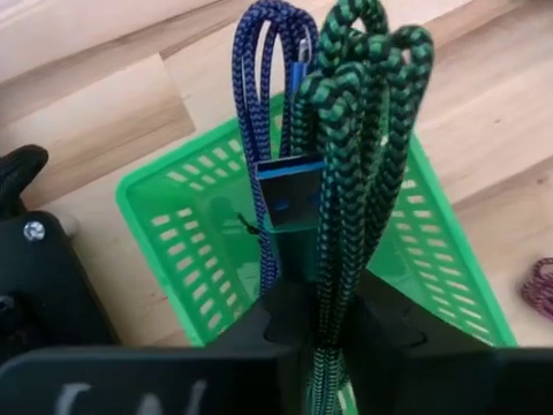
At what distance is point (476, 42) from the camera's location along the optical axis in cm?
19.3

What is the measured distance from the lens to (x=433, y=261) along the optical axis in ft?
0.559

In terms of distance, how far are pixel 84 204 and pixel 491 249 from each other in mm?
222

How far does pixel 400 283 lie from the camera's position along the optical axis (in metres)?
0.198

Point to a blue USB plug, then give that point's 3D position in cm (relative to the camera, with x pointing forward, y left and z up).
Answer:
[288,197], at (7.7, -0.3, 0.2)

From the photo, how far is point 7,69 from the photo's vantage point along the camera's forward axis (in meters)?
0.199

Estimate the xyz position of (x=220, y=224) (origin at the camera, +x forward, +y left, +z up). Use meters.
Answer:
(0.199, 0.029, -0.009)

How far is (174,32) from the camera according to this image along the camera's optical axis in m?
0.196

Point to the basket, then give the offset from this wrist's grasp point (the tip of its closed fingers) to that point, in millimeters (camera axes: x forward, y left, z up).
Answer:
[190, 235], offset (70, 55, 7)

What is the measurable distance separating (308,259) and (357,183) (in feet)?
0.076

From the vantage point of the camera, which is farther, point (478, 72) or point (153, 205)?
point (478, 72)

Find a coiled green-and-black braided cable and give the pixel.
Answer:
[364, 110]

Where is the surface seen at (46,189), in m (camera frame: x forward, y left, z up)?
(0.203, 0.123, 0.009)

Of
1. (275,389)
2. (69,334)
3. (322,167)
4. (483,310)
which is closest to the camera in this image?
(275,389)

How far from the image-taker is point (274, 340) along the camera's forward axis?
6.1 cm

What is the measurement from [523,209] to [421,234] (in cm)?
7.7

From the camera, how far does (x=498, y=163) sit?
19.7cm

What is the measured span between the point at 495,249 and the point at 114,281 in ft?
0.688

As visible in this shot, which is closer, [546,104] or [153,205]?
[153,205]

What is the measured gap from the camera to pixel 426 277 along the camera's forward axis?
7.31 inches
